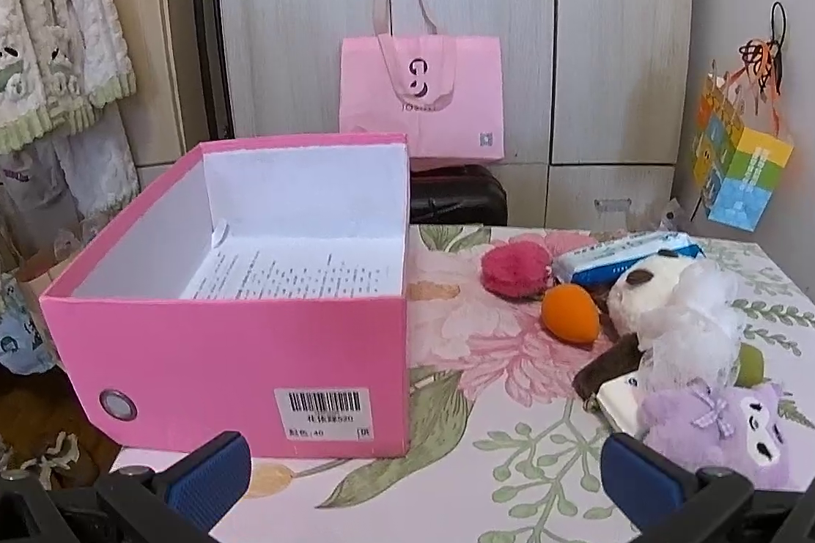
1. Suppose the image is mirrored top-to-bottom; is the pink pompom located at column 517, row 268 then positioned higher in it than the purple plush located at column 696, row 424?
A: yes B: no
B
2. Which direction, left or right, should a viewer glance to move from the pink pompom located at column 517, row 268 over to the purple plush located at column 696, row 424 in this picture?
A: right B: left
A
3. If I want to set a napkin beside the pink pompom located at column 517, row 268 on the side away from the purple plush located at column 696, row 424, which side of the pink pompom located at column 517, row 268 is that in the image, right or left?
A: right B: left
B
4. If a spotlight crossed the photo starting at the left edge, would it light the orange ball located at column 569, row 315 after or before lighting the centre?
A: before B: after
B
